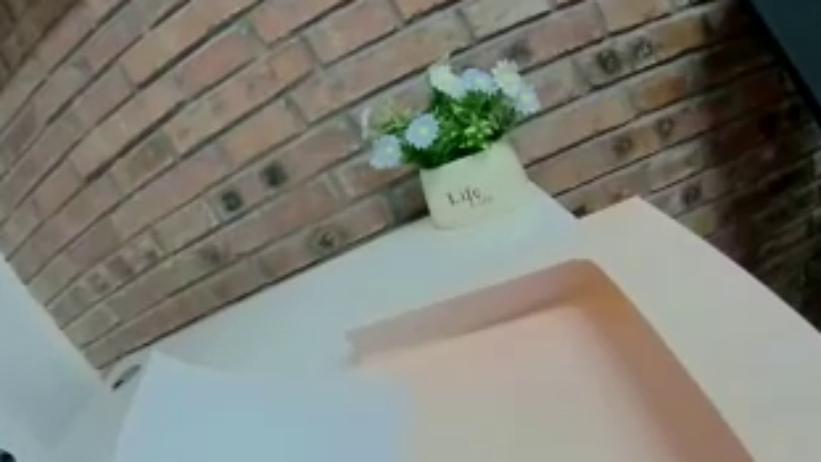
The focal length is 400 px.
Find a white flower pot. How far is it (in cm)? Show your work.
Pixel: (481, 186)
Opposite edges: (429, 203), (521, 170)
Size in pixels = √((521 − 429)² + (203 − 170)²) = 98 px
Actual size ≈ 11.2 cm
Distance = focal length × actual size ÷ size in pixels = 400 × 11.2 ÷ 98 = 45.7 cm
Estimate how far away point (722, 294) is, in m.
0.139
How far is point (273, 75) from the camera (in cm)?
48.1
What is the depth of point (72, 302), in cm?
68.7
